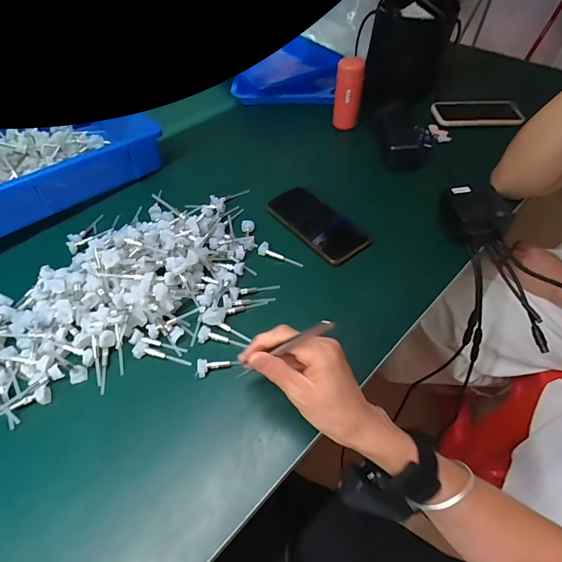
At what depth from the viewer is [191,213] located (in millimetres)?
495

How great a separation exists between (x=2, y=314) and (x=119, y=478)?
0.247 meters

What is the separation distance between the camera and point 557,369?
26.00 inches

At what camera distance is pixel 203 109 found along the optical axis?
0.778 m

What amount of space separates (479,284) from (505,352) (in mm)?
263

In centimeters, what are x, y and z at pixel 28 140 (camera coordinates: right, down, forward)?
(-42.7, -23.8, 59.8)

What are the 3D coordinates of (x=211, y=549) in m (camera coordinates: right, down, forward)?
(-0.059, 0.228, 0.301)

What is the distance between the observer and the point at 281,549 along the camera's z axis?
1.373 feet

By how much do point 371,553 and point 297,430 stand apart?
216 millimetres

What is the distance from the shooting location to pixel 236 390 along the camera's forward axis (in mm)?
381

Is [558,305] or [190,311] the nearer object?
[190,311]

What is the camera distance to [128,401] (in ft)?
1.259

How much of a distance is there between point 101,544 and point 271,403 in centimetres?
19.3

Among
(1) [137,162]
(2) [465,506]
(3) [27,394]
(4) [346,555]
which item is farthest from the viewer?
(1) [137,162]

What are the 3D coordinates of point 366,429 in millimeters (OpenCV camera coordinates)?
(73, 127, 304)

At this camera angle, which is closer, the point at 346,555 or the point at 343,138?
the point at 346,555

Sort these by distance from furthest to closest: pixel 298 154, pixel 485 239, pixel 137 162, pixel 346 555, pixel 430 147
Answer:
pixel 298 154 → pixel 430 147 → pixel 137 162 → pixel 485 239 → pixel 346 555

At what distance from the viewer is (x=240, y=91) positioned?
29.98 inches

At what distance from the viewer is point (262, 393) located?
37.8 centimetres

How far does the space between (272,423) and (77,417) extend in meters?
0.208

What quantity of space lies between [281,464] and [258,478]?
2.4cm

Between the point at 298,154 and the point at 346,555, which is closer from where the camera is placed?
the point at 346,555

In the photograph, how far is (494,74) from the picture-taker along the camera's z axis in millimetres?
900
